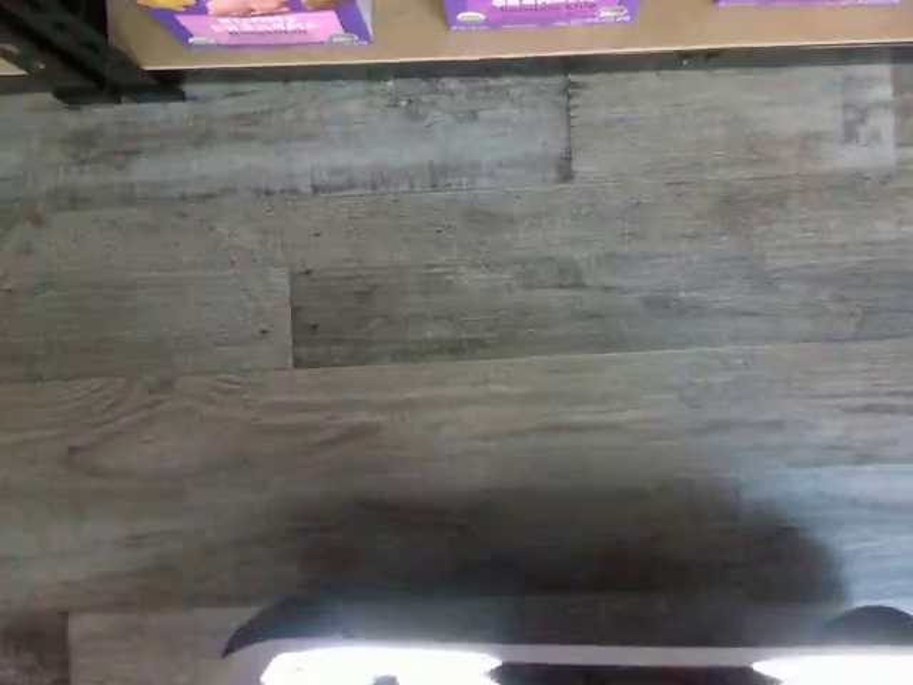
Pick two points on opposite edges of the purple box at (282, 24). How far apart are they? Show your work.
Physical size ≈ 13.8 cm
Edge pixels: (164, 24), (370, 24)
Size in pixels = 370 − 164 = 206 px
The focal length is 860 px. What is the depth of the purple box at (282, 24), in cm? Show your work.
Distance from the camera = focal length × physical size / size in pixels = 860 × 13.8 / 206 = 57.6 cm
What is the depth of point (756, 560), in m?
0.708
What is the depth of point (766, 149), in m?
0.710
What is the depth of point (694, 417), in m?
0.710
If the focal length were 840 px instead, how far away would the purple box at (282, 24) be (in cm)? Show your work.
Distance from the camera = focal length × physical size / size in pixels = 840 × 13.8 / 206 = 56.3 cm
